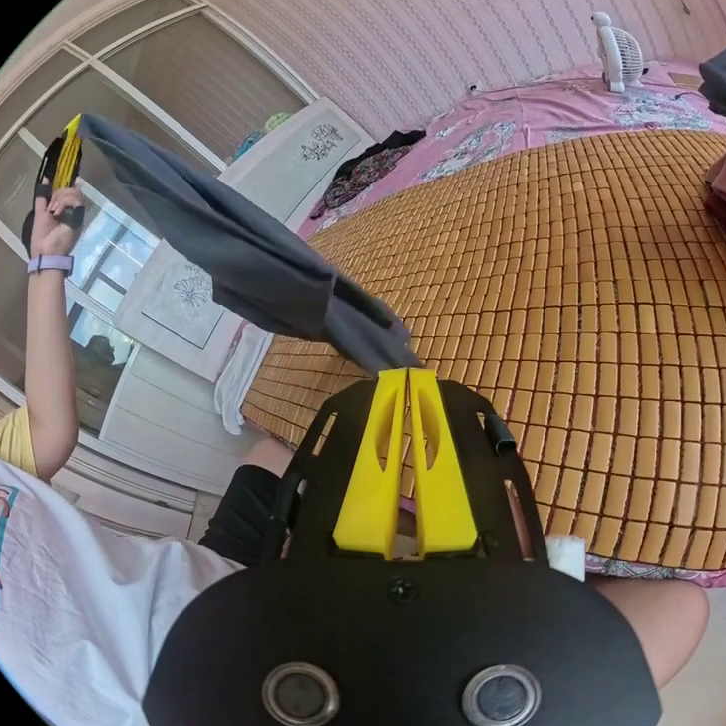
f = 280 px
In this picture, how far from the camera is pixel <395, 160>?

Around 951 millimetres

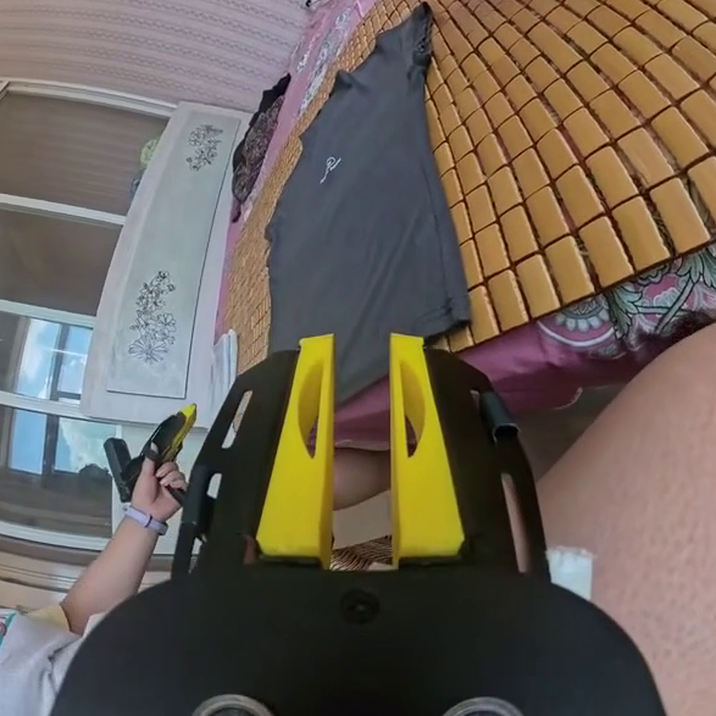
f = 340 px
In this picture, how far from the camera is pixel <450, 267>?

Around 220 millimetres

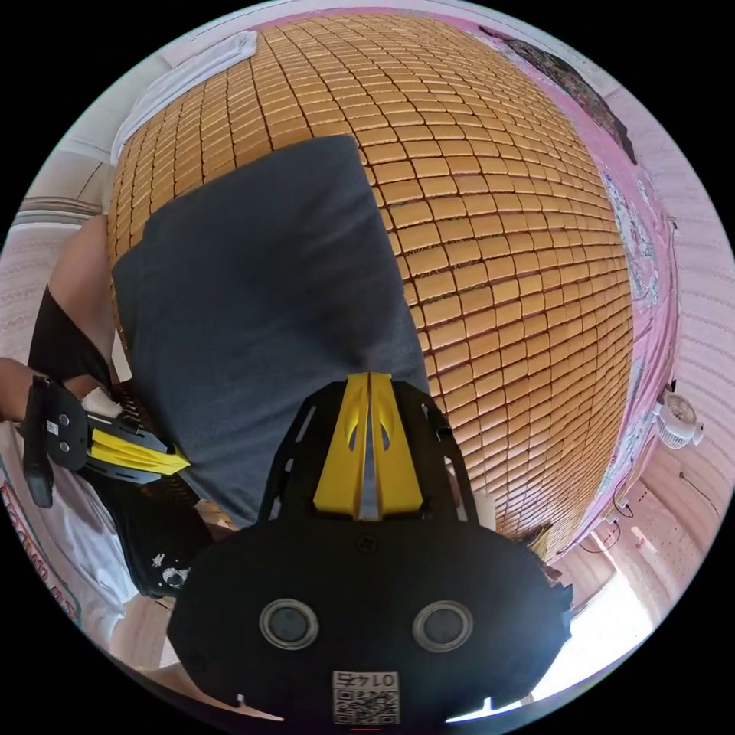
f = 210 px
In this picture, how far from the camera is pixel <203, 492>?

Around 177 millimetres

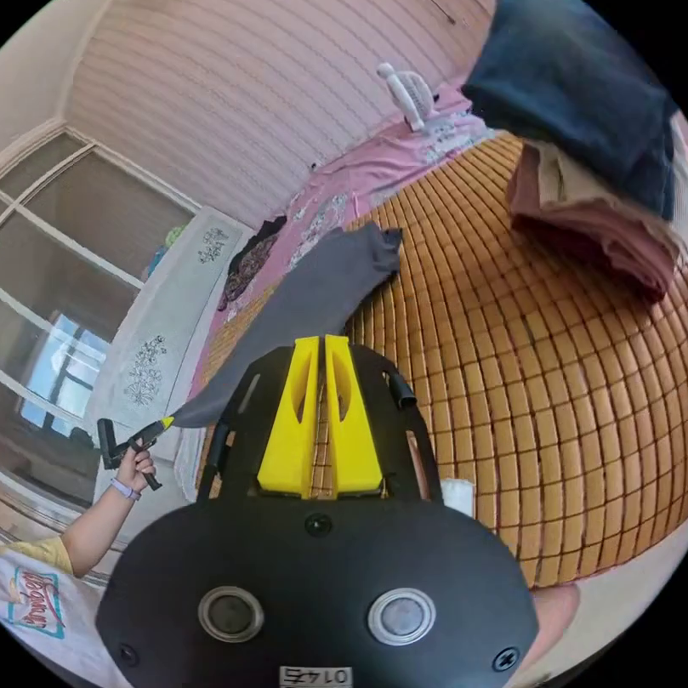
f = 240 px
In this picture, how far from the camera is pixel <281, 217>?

Around 1239 millimetres

